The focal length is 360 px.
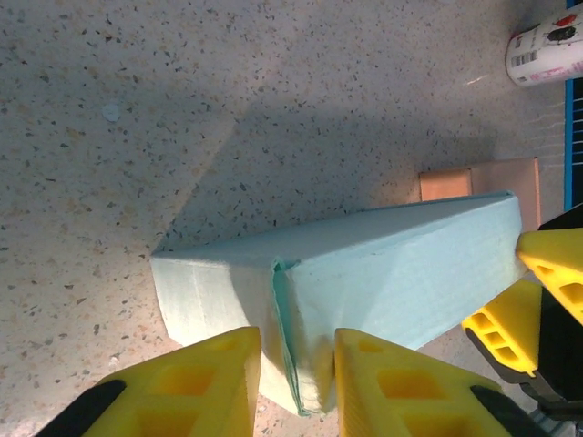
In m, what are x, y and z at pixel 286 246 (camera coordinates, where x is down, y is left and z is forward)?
(0.010, 0.002, 0.126)

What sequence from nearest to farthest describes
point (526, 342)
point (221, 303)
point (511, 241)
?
1. point (221, 303)
2. point (511, 241)
3. point (526, 342)

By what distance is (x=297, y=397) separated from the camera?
0.093 m

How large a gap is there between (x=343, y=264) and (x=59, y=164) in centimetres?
12.2

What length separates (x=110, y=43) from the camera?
6.10 inches

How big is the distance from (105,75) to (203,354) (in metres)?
0.136

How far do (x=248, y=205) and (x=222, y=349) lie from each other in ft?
0.412

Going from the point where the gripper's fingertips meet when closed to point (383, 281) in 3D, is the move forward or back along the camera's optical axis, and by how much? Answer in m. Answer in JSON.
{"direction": "forward", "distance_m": 0.019}

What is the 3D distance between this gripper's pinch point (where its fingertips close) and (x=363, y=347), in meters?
0.021

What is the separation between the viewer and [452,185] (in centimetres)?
27.8

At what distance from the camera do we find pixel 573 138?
59.3 cm

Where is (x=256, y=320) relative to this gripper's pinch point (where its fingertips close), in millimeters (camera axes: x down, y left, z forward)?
(-5, 11, 8)

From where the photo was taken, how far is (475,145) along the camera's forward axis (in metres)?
0.368

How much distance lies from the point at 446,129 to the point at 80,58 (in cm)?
29.8

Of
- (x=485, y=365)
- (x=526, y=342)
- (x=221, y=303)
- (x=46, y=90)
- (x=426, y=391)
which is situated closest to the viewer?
(x=426, y=391)

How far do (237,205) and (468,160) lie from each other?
0.889ft

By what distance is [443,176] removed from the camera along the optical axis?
0.928 feet

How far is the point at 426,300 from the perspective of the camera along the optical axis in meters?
0.126

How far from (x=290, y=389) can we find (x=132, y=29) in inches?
6.47

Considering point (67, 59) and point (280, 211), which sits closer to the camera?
point (67, 59)

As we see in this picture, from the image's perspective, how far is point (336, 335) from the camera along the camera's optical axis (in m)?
0.087

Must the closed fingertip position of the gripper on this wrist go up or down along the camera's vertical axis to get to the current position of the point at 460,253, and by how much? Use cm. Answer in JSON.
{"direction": "up", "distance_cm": 2.0}

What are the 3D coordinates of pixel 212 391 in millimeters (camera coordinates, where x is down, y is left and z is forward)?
(30, 14, 62)

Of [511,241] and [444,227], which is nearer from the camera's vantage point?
[444,227]

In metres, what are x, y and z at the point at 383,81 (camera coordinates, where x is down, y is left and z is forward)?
(-0.105, -0.071, 0.272)

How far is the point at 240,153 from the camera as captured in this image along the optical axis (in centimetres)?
19.5
